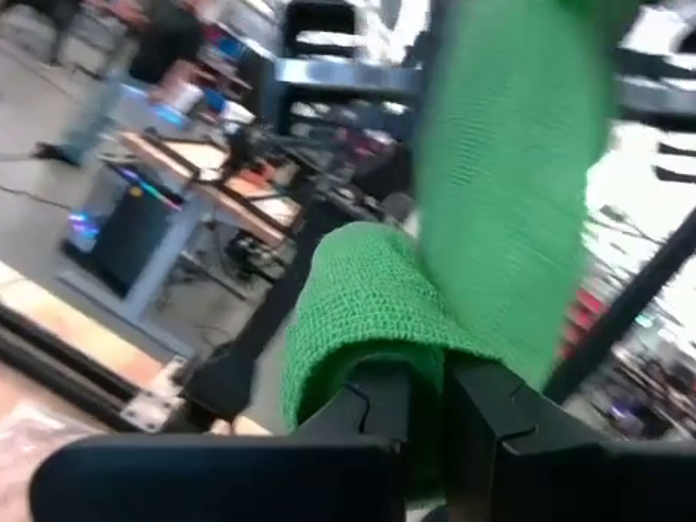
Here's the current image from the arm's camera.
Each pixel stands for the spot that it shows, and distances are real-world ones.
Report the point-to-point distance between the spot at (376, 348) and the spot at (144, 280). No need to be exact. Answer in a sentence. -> Going straight from the spot at (376, 348) to the spot at (144, 280) covers 2.44 meters.
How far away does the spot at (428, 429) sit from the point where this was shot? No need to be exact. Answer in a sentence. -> The camera sees the spot at (428, 429) at a depth of 0.09 meters.
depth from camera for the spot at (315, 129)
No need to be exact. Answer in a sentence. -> Along the camera's viewing axis, the spot at (315, 129) is 0.20 meters out.
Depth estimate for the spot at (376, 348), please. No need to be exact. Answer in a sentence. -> The distance from the camera to the spot at (376, 348) is 0.09 meters.
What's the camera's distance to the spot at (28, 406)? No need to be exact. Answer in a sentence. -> The spot at (28, 406) appears at a camera distance of 0.58 meters.
